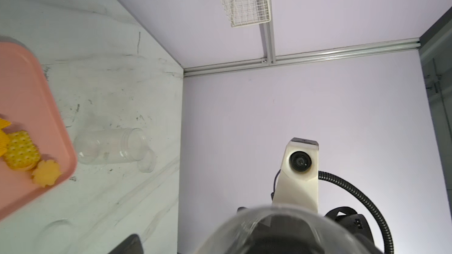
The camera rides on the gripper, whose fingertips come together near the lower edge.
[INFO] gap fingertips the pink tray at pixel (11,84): 44 cm
